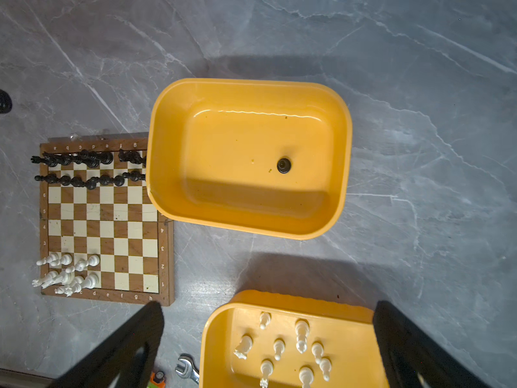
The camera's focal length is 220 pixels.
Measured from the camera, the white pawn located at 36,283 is 0.338 m away.
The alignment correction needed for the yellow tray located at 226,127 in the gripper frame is 0.057 m left and 0.017 m up.
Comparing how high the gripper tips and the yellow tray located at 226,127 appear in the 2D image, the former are lower.
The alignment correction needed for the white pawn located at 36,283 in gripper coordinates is 0.355 m left and 0.189 m down.
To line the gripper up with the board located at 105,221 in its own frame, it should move 0.254 m left and 0.113 m down.
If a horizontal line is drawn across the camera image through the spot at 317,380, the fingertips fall above it.
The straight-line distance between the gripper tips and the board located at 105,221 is 0.360 m.
